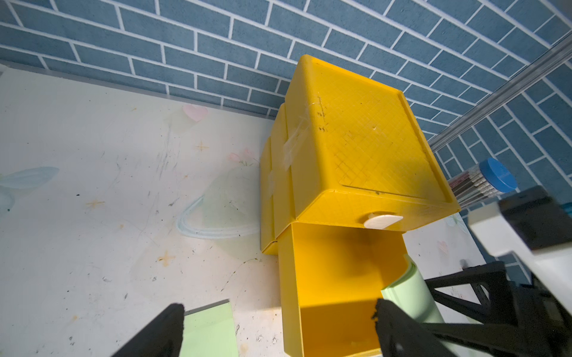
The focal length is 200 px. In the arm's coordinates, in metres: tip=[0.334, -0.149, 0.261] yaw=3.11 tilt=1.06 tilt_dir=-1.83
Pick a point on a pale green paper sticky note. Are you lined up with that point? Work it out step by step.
Pale green paper sticky note: at (209, 337)
Where the gripper would land if it went straight down: (218, 316)
Error right in the image ≈ -0.008 m
Error up in the image ≈ -0.024 m
Image right, in the arm's axes = (cos(yaw), sin(yaw)) = (cos(3.11), sin(3.11)) = (-1.000, 0.032)
Image up, in the arm's axes = (-sin(yaw), cos(yaw)) = (-0.032, -1.000)
Move = error right × image right + error up × image up = -0.008 × (-1.000, 0.032) + (-0.024) × (-0.032, -1.000) = (0.009, 0.024) m
Target = tip + move = (0.334, -0.149) + (0.009, 0.024) = (0.343, -0.125) m
Distance to move = √(0.009² + 0.024²) = 0.026 m
Lined up (within 0.02 m)? 0.026 ≥ 0.02, so no
